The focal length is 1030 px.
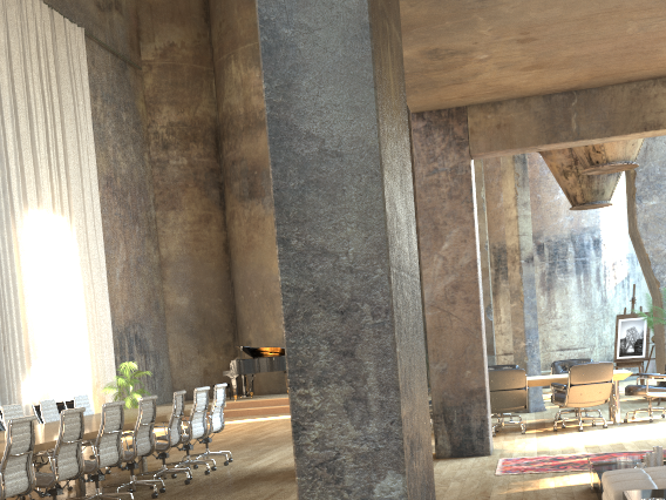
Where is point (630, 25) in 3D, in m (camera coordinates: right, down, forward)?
(2.51, -1.86, 9.39)

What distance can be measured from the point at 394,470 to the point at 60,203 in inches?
708

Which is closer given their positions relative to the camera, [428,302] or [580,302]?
[428,302]

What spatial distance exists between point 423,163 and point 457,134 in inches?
18.7

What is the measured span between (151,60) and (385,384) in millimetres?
24328

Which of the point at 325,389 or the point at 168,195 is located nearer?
the point at 325,389

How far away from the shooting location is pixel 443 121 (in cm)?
1184

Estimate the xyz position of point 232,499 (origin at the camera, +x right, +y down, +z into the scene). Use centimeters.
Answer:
(-94, 233, 949)

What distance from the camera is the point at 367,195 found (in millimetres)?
4102

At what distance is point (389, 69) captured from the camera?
4632mm

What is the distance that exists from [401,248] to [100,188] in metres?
19.7

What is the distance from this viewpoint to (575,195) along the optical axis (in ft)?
67.4

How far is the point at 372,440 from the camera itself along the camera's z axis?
4022 millimetres

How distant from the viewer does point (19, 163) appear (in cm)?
1944

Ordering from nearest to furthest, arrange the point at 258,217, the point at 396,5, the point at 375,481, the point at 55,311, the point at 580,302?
1. the point at 375,481
2. the point at 396,5
3. the point at 55,311
4. the point at 580,302
5. the point at 258,217

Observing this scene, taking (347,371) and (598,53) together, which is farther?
(598,53)

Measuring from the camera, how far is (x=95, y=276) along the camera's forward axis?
22088mm

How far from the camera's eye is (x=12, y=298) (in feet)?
59.9

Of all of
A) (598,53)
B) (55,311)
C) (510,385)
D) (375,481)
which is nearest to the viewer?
(375,481)

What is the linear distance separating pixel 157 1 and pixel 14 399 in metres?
13.2

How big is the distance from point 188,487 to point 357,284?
283 inches

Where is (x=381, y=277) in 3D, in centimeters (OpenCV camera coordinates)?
(19, 11, 407)

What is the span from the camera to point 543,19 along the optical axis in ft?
29.4
